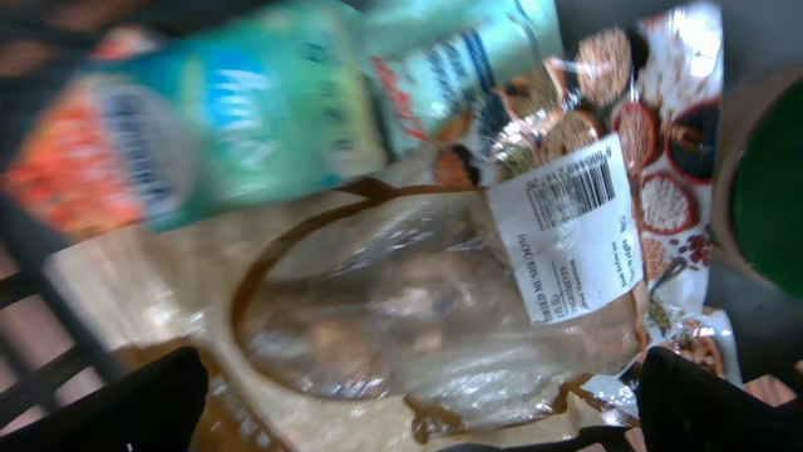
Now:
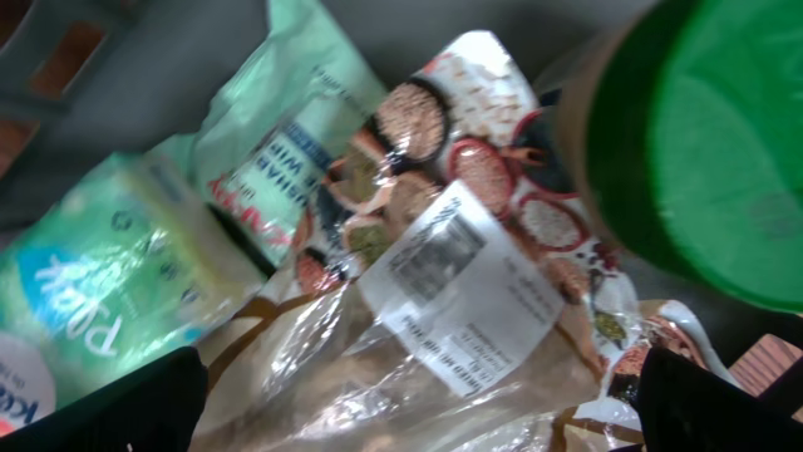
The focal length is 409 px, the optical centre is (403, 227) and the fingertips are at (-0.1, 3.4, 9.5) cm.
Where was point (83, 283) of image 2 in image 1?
[261, 96]
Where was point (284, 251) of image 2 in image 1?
[416, 144]
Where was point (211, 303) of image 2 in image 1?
[361, 158]
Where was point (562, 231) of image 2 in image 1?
[670, 214]
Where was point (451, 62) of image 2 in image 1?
[675, 24]
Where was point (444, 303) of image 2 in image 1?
[560, 234]
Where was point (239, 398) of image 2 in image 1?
[320, 259]
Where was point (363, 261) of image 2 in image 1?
[498, 175]
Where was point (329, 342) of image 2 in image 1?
[436, 235]
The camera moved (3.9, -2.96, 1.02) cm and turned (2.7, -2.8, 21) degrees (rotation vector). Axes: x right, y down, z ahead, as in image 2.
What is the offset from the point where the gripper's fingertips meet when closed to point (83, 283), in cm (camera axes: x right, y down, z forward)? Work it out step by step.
Same point in image 1: (261, 96)
Lens distortion: small
Without the rotation = (261, 96) rotated by (-2.7, 2.8, -21) degrees = (251, 173)
Parallax in x = 251 − 83 = 168 px
Pixels from centre = 251 − 403 = -152 px
Depth = (focal length × move right − pixels from centre × move ahead) ÷ parallax = (409 × 3.9 − (-152) × 1.02) ÷ 168 = (1595.1 − (-155.04)) ÷ 168 = 1750.14 ÷ 168 = 10.4 cm
Right of the camera = (x − centre x) × depth ÷ focal length = (83 − 403) × 10.4 ÷ 409 = -8.1 cm
Down from the camera = (y − centre y) × depth ÷ focal length = (283 − 227) × 10.4 ÷ 409 = 1.4 cm
From the fingertips = (right, down, depth) − fingertips = (-8.1, 1.4, 10.4) − (-0.1, 3.4, 9.5) = (-8.0, -2.0, 0.9) cm
Between the fingers? no
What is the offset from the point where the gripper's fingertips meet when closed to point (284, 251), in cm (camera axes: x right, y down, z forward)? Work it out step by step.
Same point in image 1: (416, 144)
Lens distortion: small
Without the rotation = (416, 144) rotated by (-2.7, 2.8, -21) degrees = (408, 161)
Parallax in x = 408 − 284 = 124 px
Pixels from centre = 408 − 403 = 5 px
Depth = (focal length × move right − pixels from centre × move ahead) ÷ parallax = (409 × 3.9 − 5 × 1.02) ÷ 124 = (1595.1 − 5.1) ÷ 124 = 1590 ÷ 124 = 12.8 cm
Right of the camera = (x − centre x) × depth ÷ focal length = (284 − 403) × 12.8 ÷ 409 = -3.7 cm
Down from the camera = (y − centre y) × depth ÷ focal length = (251 − 227) × 12.8 ÷ 409 = 0.8 cm
From the fingertips = (right, down, depth) − fingertips = (-3.7, 0.8, 12.8) − (-0.1, 3.4, 9.5) = (-3.6, -2.6, 3.3) cm
Between the fingers? no
